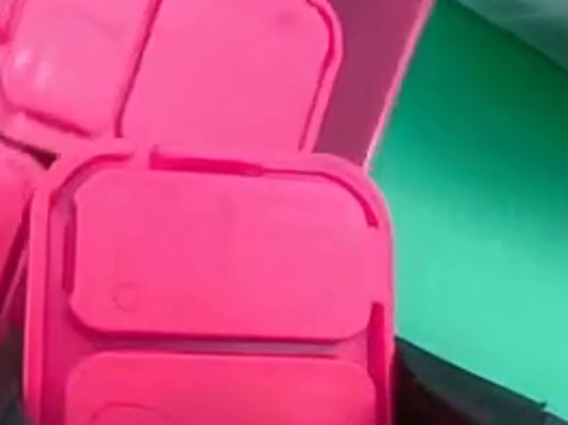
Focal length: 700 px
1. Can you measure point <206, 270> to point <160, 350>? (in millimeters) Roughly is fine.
11
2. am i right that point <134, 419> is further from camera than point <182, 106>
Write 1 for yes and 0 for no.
0
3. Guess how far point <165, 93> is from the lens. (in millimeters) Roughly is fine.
108
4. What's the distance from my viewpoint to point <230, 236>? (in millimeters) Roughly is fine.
85
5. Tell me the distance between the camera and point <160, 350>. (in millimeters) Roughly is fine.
81
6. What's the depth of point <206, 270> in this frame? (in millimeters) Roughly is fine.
83
